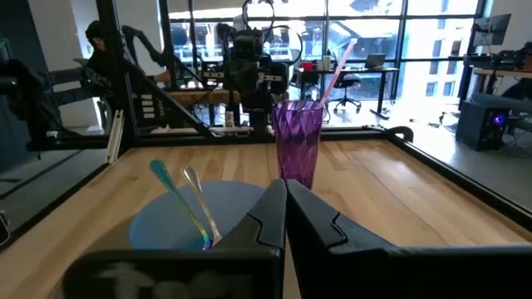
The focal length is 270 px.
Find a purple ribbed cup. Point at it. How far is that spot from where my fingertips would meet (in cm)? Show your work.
Where the fingertips would meet: pixel (290, 193), depth ≈ 10.9 cm
Purple ribbed cup: pixel (298, 115), depth ≈ 44.3 cm
Forward = object depth - fingertip depth = 44.3 - 10.9 = 33.4 cm
Right of the fingertips ≈ 4.5 cm
Down from the fingertips ≈ -7.1 cm
Straight-line distance = √(forward² + right² + down²) = √(33.4² + 4.5² + (-7.1)²) = 34.4 cm
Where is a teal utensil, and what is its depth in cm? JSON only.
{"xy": [158, 167], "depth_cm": 38.0}
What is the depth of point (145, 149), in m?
0.734
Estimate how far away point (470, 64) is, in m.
3.402
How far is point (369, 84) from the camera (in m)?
4.809
